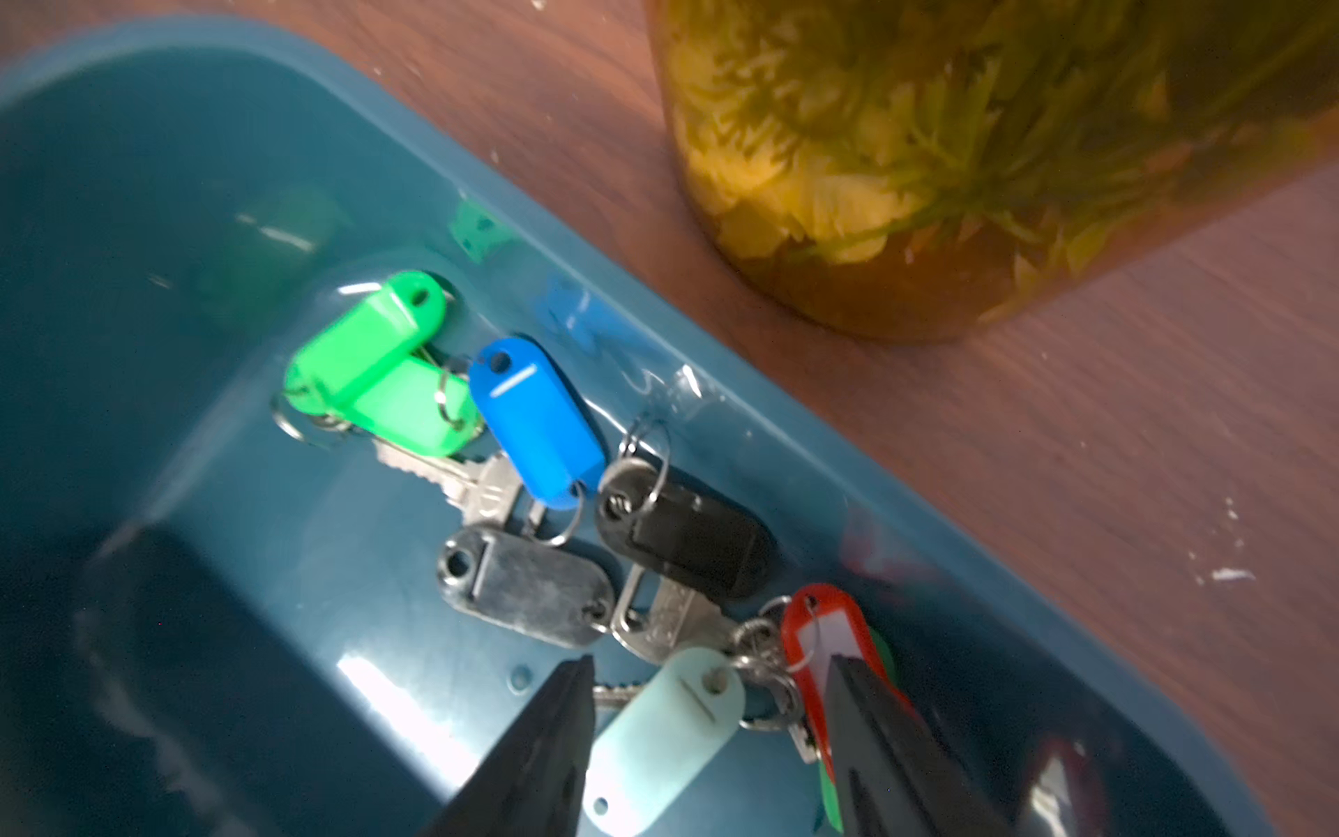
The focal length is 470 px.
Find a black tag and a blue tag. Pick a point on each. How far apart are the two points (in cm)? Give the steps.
Black tag: at (687, 536), depth: about 12.4 cm
Blue tag: at (535, 420), depth: about 12.4 cm
Gap across the image: about 4.9 cm
Depth gap = 12.4 - 12.4 = 0.0 cm
Straight-line distance = sqrt(gap across the image^2 + depth gap^2) = sqrt(4.9^2 + 0.0^2) = 4.9 cm
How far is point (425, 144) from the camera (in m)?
0.086
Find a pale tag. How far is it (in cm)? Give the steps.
Position in the image: (667, 732)
Opposite edges: (624, 707), (698, 774)
Size in pixels = sqrt((698 - 624)^2 + (774 - 707)^2) = 100 px
Actual size: about 2.3 cm
Distance from the camera = focal length * actual size / size in pixels = 470 * 2.3 / 100 = 10.8 cm
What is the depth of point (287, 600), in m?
0.127
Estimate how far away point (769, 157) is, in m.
0.102
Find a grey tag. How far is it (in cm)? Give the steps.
Position in the image: (522, 579)
Opposite edges: (440, 555), (612, 616)
Size in pixels = sqrt((612 - 440)^2 + (616 - 555)^2) = 182 px
Actual size: about 4.8 cm
Distance from the camera = focal length * actual size / size in pixels = 470 * 4.8 / 182 = 12.4 cm
